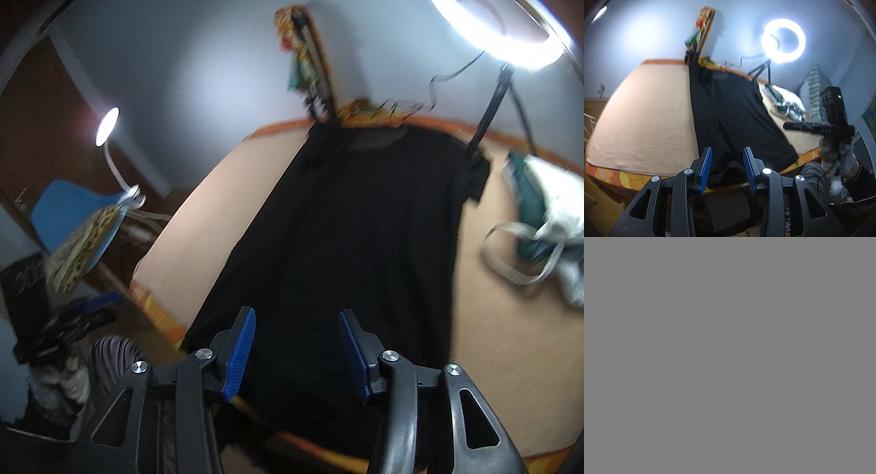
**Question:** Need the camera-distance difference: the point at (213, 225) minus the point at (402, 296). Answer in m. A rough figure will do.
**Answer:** 0.20m

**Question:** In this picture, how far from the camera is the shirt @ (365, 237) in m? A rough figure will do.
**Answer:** 0.26m

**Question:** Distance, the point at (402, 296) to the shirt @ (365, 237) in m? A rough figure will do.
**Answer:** 0.09m

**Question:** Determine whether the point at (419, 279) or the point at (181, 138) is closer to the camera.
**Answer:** the point at (419, 279)

